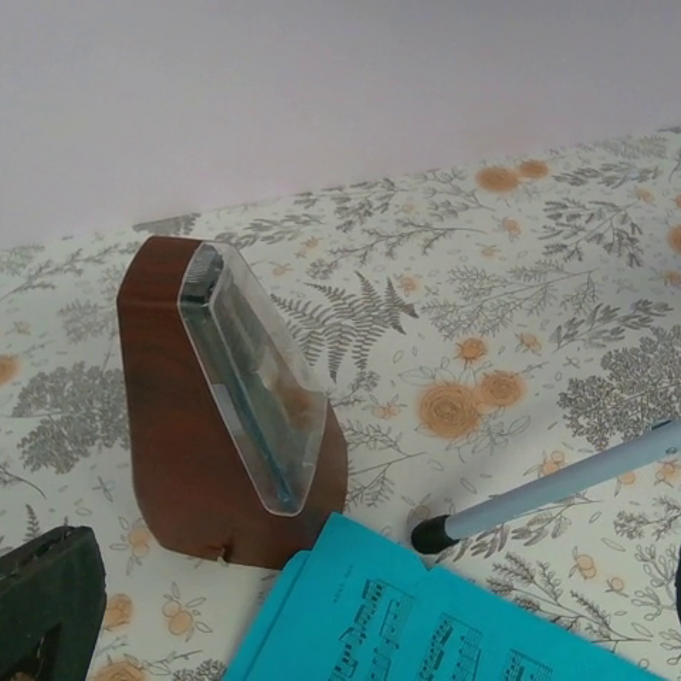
How far in the gripper's pointing direction does the metronome near column 237, row 439 lie beyond the fingertips? Use centimetres. Leave out the unit.
15.6
Is the metronome near column 237, row 439 on the gripper's right or left side?
left
